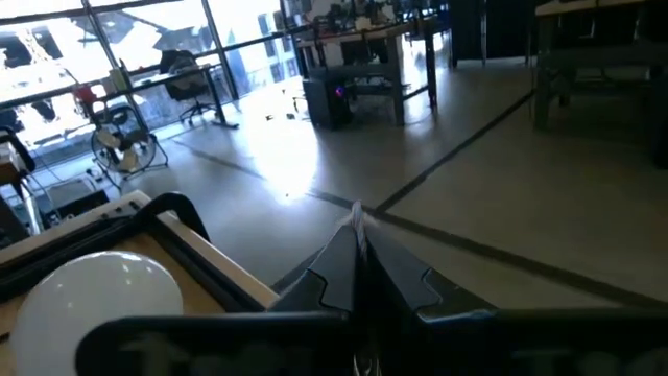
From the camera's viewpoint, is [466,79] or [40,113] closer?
[40,113]

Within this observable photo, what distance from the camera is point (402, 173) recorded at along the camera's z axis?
2.295 meters

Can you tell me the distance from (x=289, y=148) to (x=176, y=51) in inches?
81.46

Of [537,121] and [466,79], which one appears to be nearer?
[537,121]

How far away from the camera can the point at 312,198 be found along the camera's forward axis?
87.69 inches

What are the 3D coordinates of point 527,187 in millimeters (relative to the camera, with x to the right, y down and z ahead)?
(1092, 11, 1884)

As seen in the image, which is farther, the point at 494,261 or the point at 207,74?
the point at 207,74

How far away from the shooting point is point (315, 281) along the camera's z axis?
0.225 feet

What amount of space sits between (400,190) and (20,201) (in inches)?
72.55

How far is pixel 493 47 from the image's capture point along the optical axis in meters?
4.374

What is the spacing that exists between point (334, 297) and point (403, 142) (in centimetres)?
279.3

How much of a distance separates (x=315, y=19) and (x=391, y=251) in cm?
376.4

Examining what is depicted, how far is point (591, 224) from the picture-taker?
1531mm

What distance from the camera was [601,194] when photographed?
5.588 ft

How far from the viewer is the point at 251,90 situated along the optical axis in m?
4.755

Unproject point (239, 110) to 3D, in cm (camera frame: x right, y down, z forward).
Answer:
(-125.9, -102.5, 461.9)

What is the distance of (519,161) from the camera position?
2156 millimetres

